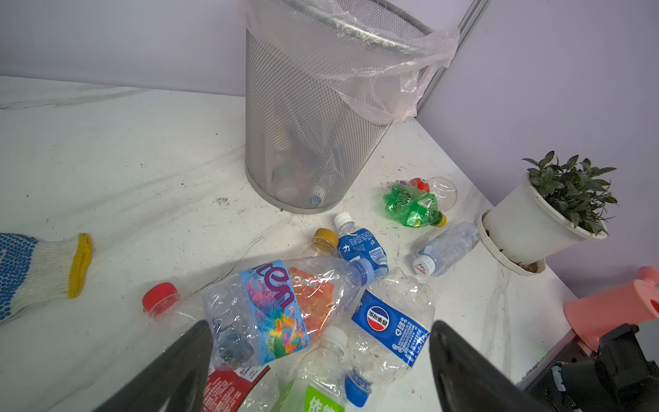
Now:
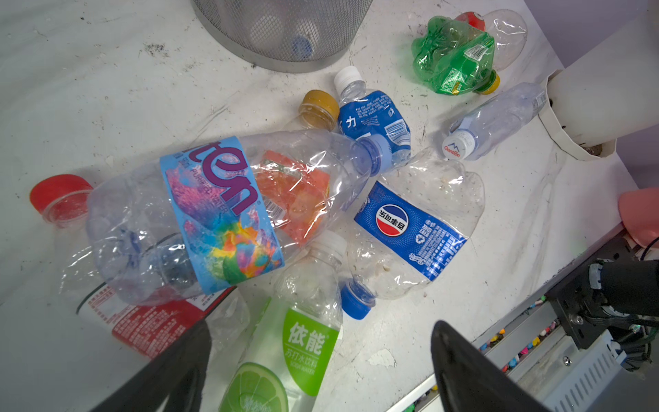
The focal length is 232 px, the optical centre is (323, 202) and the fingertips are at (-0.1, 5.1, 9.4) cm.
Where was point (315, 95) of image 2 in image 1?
[322, 231]
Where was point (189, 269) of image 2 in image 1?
[255, 343]
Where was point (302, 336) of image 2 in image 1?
[318, 409]
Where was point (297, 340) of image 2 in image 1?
[315, 411]
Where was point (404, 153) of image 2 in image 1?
[383, 270]
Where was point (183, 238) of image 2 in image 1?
[255, 321]
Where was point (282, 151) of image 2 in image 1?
[307, 269]
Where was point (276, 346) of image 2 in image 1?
out of view
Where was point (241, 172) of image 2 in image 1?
[285, 282]
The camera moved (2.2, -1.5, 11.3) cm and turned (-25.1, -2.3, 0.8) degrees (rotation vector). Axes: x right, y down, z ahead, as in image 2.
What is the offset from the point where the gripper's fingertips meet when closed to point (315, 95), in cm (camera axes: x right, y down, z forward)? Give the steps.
In image 1: (322, 231)
Lens distortion: small, but non-square pixels can throw off triangulation
Estimated depth ≈ 22.6 cm
Right of the camera ≈ -0.8 cm
Down from the camera ≈ -9.7 cm
From the fingertips = (right, down, depth) - fingertips = (-0.8, -9.7, 22.6) - (-0.1, 5.1, 9.4) = (-0.7, -14.8, 13.2) cm
Between the fingers? no
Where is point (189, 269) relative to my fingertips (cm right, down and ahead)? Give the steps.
In image 1: (255, 343)
Lens distortion: small
With the camera's turn undone = (255, 343) rotated by (25.1, 2.3, -0.8) degrees = (275, 227)
Disparity in x = 275 - 189 = 86 px
Pixels from centre = 275 - 323 = -48 px
Depth = (focal length × move right - pixels from centre × move ahead) / disparity = (232 × 2.2 - (-48) × 11.3) / 86 = (510.4 - (-542.4)) / 86 = 1052.8 / 86 = 12.2 cm
Right of the camera ≈ -7.1 cm
Down from the camera ≈ 3.3 cm
From the fingertips = (right, down, depth) - fingertips = (-7.1, 3.3, 12.2) - (-0.1, 5.1, 9.4) = (-7.0, -1.8, 2.8) cm
Between the fingers? no
